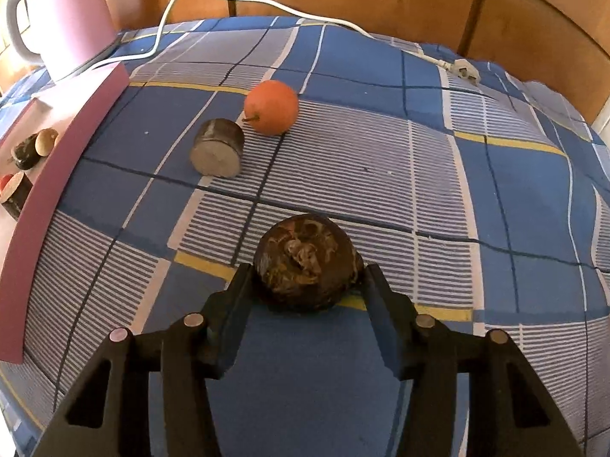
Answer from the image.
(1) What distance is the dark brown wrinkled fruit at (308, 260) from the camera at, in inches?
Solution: around 3.9 inches
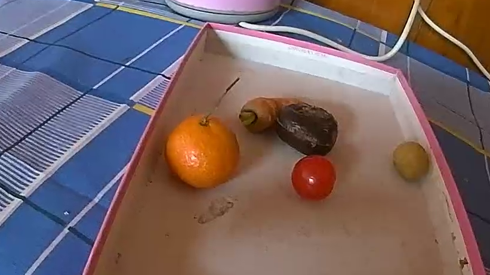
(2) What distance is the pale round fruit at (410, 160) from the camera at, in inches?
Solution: around 8.8 inches
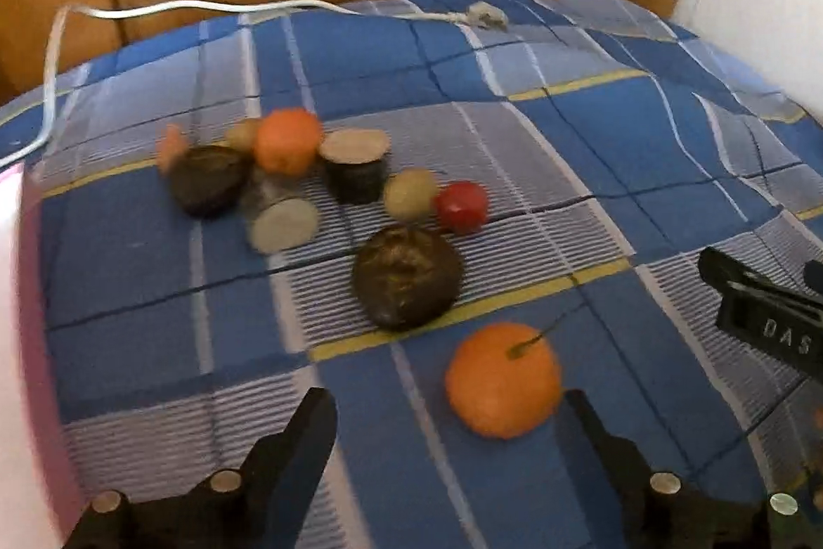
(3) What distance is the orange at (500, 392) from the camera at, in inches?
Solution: around 5.2 inches
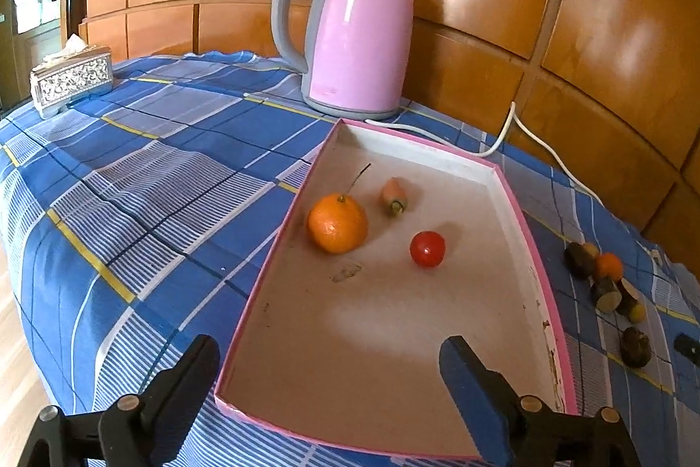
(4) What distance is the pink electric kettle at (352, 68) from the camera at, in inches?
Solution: around 13.1 inches
